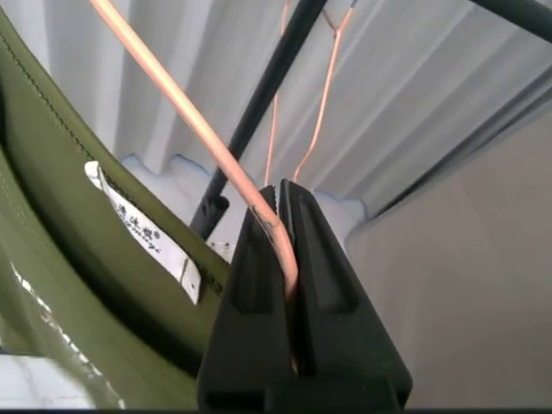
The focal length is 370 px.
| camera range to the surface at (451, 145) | 55.7 inches |
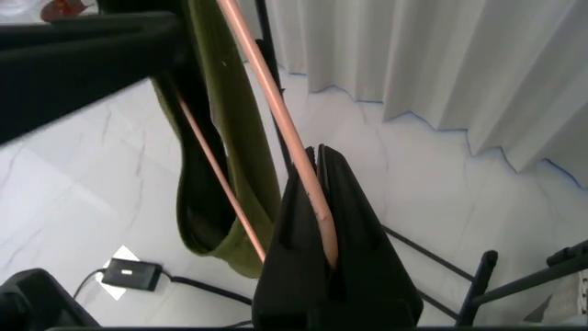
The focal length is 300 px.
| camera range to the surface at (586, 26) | 29.8 inches |
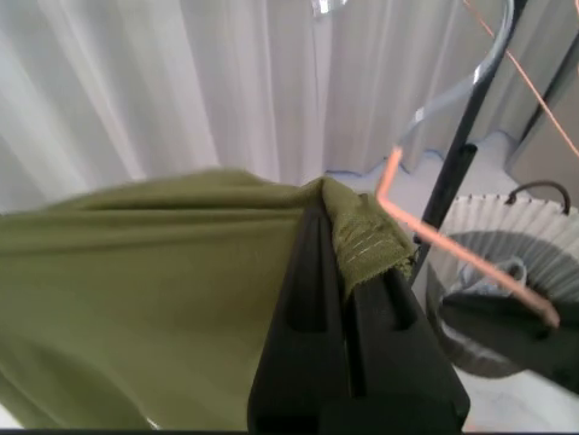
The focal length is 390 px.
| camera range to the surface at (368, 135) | 57.6 inches |
